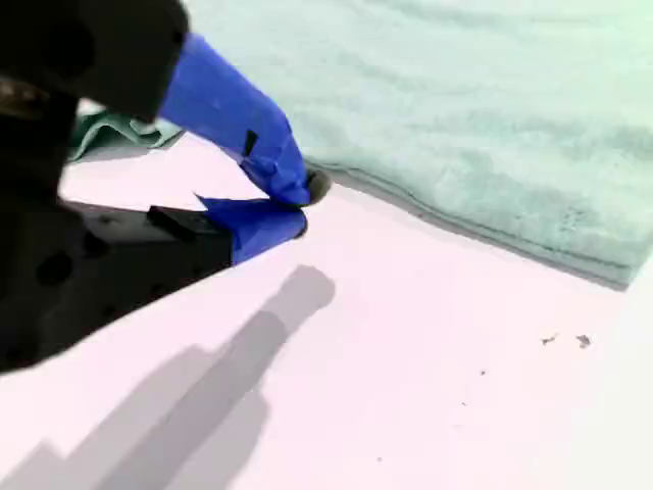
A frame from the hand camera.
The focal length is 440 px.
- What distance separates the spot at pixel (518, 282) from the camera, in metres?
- 0.135 metres
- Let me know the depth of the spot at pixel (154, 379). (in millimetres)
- 154 millimetres
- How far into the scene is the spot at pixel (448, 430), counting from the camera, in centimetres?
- 11.2 centimetres
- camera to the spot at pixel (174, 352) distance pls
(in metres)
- 0.159 metres
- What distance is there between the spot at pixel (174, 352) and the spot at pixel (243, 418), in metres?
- 0.043 metres
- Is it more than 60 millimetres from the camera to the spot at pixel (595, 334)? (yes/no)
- yes
